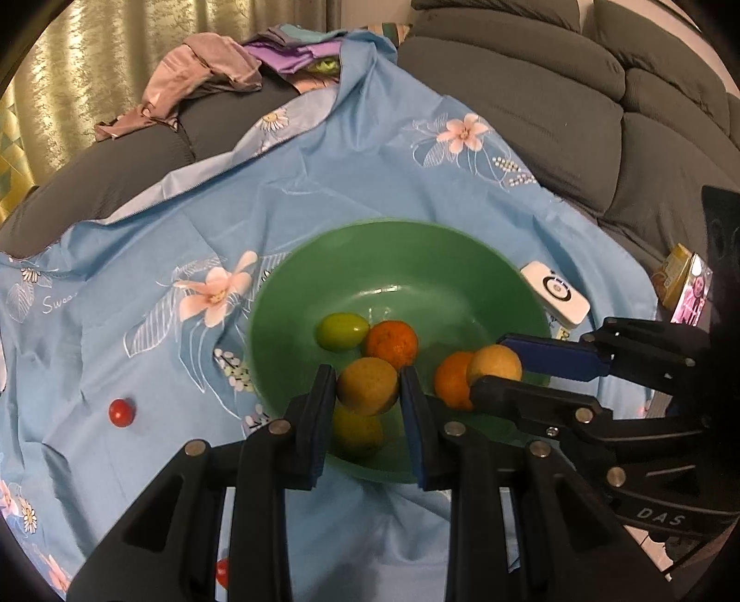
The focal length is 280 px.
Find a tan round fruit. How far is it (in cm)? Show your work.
Pixel: (368, 383)
Endpoints: (367, 357), (367, 416)
Span in pixels = 416 − 357 = 59 px
Physical span ≈ 2.4 cm
Distance = focal length × physical span ÷ span in pixels = 280 × 2.4 ÷ 59 = 11.4 cm
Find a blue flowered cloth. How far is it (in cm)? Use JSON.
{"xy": [134, 308], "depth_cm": 26.3}
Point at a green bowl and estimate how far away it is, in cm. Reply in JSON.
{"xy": [430, 277], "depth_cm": 26.3}
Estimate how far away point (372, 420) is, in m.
0.176
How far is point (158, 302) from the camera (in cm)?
23.7
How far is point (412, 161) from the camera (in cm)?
51.1
